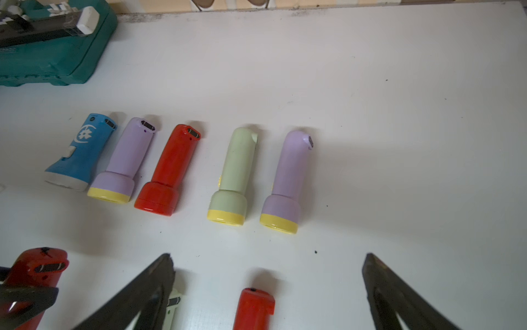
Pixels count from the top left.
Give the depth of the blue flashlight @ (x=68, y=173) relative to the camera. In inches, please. 10.6 inches
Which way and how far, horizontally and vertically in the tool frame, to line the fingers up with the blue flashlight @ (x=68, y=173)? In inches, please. 11.6 inches to the left; 1.8 inches down
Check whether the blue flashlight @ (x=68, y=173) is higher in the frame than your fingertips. yes
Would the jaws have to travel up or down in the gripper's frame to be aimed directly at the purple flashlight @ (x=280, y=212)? down
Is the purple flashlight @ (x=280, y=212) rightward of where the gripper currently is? yes
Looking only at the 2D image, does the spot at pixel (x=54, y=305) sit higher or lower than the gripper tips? lower
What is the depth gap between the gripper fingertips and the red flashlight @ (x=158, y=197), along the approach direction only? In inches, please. 5.2 inches
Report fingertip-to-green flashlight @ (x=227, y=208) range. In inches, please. 5.3 inches
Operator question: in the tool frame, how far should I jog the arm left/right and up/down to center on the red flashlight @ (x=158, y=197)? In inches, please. 5.7 inches to the left; 2.3 inches down
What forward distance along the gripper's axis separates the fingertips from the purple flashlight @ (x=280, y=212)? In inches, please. 4.0 inches
